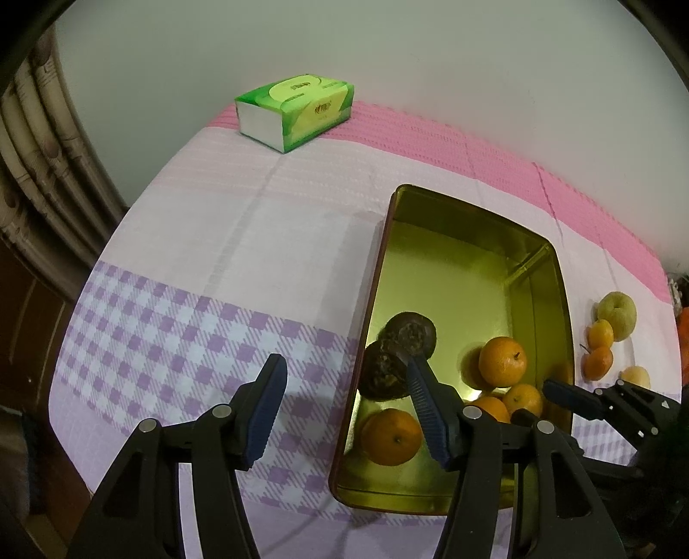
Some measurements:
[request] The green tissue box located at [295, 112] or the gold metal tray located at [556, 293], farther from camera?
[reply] The green tissue box.
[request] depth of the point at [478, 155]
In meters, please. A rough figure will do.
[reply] 0.34 meters.
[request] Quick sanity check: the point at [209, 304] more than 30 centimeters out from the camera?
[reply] No.
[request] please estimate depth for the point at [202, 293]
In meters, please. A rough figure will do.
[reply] 0.20 meters.
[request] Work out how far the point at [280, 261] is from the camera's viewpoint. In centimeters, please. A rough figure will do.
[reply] 22 centimeters.
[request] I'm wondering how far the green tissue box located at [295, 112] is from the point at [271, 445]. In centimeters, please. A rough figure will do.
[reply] 32 centimeters.
